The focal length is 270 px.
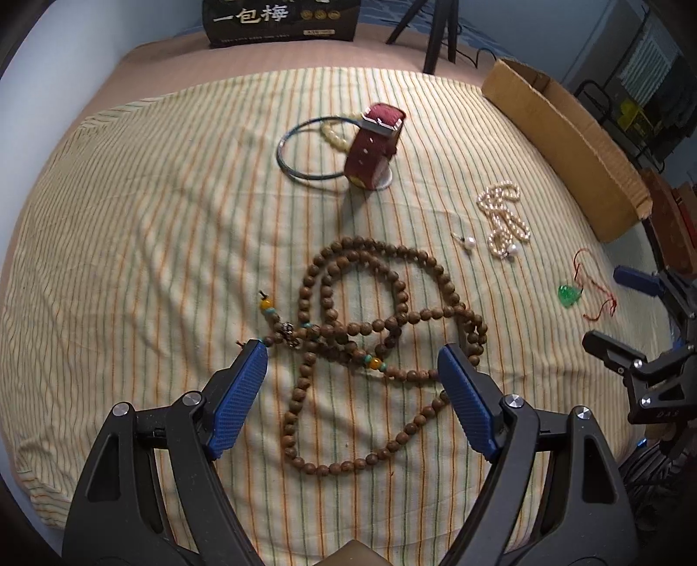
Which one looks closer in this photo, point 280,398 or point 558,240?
point 280,398

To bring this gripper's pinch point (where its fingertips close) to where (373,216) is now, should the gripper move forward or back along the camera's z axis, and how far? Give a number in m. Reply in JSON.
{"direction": "forward", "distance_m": 0.034}

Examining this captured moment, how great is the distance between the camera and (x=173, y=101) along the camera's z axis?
19.5 centimetres

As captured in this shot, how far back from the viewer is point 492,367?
0.138 meters

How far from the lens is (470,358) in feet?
0.442

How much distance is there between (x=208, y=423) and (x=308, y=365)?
67 millimetres

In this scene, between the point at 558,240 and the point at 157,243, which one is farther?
the point at 558,240

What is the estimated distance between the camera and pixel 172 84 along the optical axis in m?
0.214

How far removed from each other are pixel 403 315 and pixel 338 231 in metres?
0.061

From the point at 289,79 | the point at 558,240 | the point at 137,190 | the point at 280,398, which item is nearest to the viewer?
the point at 280,398

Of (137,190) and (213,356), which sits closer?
(213,356)

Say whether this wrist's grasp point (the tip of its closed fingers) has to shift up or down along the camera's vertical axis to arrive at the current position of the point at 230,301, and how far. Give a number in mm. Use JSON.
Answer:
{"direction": "up", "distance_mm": 20}

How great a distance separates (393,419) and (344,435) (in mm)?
27

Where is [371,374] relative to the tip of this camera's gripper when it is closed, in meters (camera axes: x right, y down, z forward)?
(0.012, 0.016, 0.000)

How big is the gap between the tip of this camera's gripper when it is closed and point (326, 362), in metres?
0.015

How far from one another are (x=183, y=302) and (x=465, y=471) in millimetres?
189

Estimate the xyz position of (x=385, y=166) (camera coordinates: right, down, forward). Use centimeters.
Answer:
(2.4, -7.3, 17.0)

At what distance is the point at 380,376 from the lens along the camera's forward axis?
0.131m

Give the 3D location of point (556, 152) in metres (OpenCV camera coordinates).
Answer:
(0.231, -0.136, 0.208)

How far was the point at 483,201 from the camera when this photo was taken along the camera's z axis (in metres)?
0.187

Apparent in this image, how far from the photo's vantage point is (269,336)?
5.10 inches

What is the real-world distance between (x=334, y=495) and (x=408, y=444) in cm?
4.9

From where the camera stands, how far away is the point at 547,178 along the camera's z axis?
21.5 centimetres

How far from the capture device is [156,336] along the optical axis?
122 mm

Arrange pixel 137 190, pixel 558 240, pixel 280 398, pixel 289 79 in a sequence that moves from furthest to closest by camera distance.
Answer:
pixel 289 79 > pixel 558 240 > pixel 137 190 > pixel 280 398

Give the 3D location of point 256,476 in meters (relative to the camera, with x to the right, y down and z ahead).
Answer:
(-0.048, 0.104, 0.104)

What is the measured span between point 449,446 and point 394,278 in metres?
0.102
